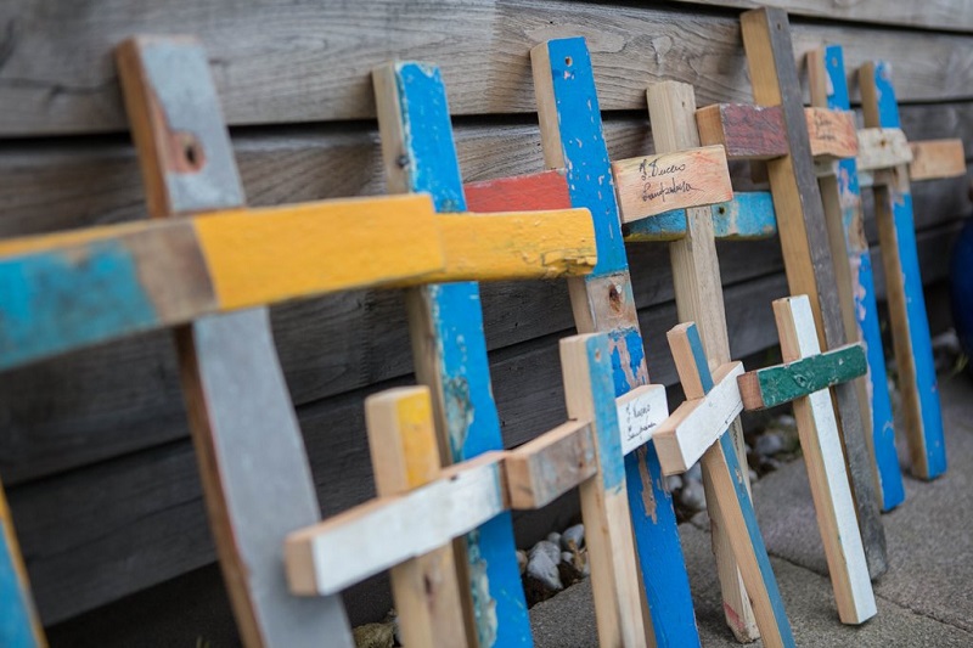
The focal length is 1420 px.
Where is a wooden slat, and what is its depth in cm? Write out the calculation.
Pixel: (450, 341)
Endpoints: (406, 63), (504, 642)
Size in the image = √((504 − 406)² + (642 − 63)²) = 587 px
Actual size ≈ 32.0 cm
Depth = focal length × actual size ÷ size in the image = 1420 × 32.0 ÷ 587 = 77.4 cm
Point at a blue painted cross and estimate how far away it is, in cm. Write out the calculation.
Pixel: (859, 282)
Endpoints: (822, 49), (892, 508)
Size in the image = √((892 − 822)² + (508 − 49)²) = 464 px
Actual size ≈ 37.6 cm
Depth = focal length × actual size ÷ size in the image = 1420 × 37.6 ÷ 464 = 115.1 cm
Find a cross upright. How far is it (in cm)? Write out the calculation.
Pixel: (799, 223)
Endpoints: (746, 13), (887, 568)
Size in the image = √((887 − 746)² + (568 − 13)²) = 573 px
Actual size ≈ 42.4 cm
Depth = focal length × actual size ÷ size in the image = 1420 × 42.4 ÷ 573 = 105.1 cm
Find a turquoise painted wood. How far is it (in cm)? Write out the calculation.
Pixel: (618, 330)
Endpoints: (564, 43), (676, 641)
Size in the image = √((676 − 564)² + (641 − 43)²) = 608 px
Actual size ≈ 38.1 cm
Depth = focal length × actual size ÷ size in the image = 1420 × 38.1 ÷ 608 = 89.0 cm
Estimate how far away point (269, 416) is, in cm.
68.9
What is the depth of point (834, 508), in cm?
97.2
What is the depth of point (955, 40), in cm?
143.3
